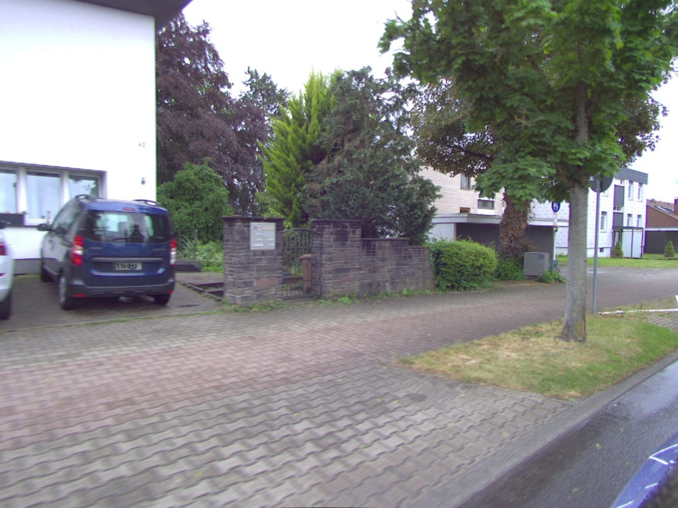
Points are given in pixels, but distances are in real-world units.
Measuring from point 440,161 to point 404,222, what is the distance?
10001mm

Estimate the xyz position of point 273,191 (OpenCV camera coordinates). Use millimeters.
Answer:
(-2193, -2040, 14086)

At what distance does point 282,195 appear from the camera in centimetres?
1391

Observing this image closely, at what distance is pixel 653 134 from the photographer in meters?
15.9

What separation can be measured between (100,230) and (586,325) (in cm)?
964

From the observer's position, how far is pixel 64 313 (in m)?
6.34

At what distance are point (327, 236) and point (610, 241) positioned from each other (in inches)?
1308

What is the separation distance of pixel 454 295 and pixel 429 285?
102 centimetres

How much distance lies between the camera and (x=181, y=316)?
6.69 metres

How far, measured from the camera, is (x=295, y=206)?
46.9 feet

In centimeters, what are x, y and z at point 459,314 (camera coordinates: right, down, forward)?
(226, 109, 796)

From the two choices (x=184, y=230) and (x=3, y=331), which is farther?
(x=184, y=230)

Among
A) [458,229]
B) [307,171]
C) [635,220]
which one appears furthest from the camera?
[635,220]

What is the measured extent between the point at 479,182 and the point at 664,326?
466 cm

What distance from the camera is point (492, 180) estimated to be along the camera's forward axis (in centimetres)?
547

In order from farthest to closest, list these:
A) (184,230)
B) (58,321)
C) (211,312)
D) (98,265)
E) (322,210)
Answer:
1. (184,230)
2. (322,210)
3. (211,312)
4. (98,265)
5. (58,321)

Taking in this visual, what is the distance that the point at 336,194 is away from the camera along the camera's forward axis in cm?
1132

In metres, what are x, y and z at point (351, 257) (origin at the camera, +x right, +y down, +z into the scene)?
(0.29, 0.08, 9.44)

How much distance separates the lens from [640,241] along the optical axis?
116ft

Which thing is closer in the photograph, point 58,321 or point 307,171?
point 58,321

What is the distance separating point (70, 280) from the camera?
20.4ft

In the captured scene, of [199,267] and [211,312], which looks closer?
[211,312]

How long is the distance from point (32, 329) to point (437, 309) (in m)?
6.73
